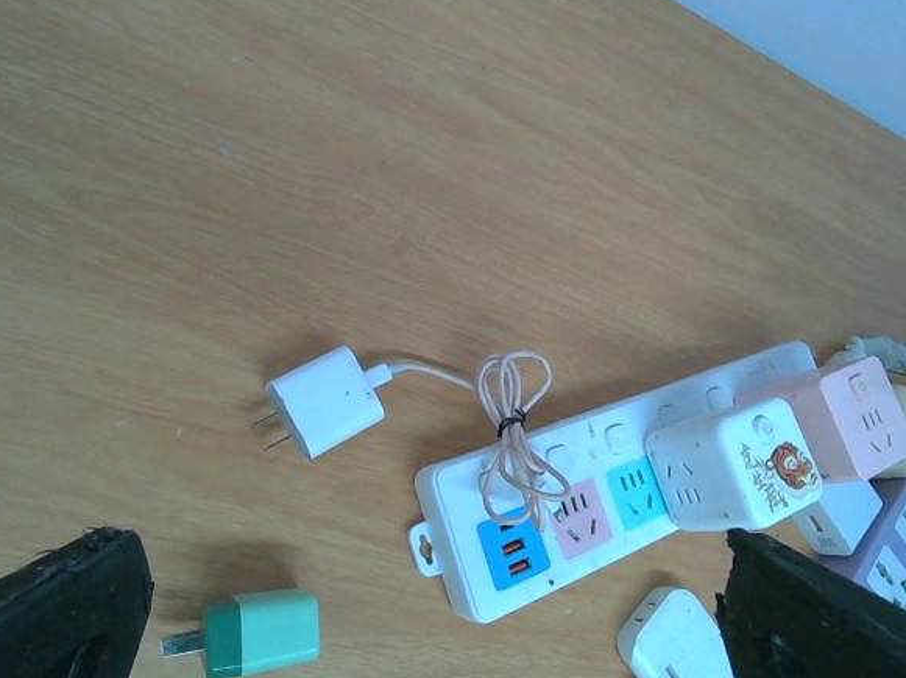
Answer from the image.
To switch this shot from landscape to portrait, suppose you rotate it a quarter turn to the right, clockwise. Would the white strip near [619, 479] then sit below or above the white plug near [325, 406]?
below
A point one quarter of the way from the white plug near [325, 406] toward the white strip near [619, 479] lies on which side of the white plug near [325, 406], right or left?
right
